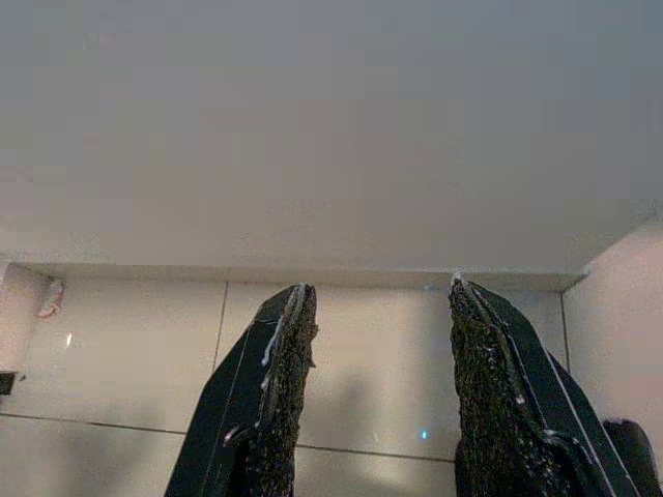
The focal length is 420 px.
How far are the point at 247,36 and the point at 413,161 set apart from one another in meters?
0.189

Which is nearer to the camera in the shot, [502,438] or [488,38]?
[502,438]

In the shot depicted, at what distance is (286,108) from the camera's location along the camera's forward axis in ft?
1.126

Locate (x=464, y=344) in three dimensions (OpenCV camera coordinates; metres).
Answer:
(0.031, 0.023, 0.100)

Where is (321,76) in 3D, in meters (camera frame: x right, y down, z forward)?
(-0.009, -0.126, 0.305)

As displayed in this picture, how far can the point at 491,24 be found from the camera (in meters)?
0.252

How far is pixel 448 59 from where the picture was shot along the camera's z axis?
28.0 cm

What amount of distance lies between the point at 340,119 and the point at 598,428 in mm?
319

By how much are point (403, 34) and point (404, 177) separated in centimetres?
17.7

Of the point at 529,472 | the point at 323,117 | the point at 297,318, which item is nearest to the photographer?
the point at 529,472

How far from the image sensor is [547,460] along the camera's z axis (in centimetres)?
6.2

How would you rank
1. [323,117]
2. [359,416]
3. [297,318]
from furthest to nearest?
1. [359,416]
2. [323,117]
3. [297,318]

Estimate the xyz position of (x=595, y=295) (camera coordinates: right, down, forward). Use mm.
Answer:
(419, 75, 668)

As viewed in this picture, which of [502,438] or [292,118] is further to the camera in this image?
[292,118]

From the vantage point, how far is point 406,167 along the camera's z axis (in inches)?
16.08

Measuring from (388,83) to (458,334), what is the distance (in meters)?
0.246

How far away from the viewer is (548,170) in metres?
0.391

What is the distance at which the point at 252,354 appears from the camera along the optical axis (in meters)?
0.077

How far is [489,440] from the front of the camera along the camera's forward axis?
7.9 centimetres

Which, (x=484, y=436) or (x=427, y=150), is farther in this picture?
(x=427, y=150)

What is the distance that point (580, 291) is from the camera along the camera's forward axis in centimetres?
67.5

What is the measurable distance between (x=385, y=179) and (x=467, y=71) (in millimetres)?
159

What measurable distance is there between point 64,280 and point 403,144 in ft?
2.634
